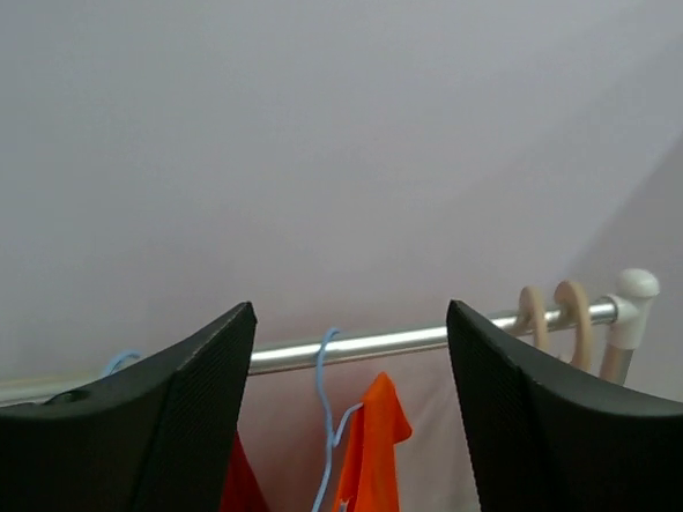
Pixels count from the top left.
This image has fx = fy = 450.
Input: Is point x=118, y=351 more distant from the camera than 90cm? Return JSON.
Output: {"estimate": false}
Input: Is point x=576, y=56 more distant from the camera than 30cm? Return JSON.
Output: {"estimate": true}
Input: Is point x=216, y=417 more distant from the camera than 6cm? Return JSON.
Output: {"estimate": true}
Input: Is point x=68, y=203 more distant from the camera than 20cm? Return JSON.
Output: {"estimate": true}
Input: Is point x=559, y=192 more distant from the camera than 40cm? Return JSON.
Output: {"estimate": true}
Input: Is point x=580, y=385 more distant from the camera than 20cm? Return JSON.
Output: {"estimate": false}
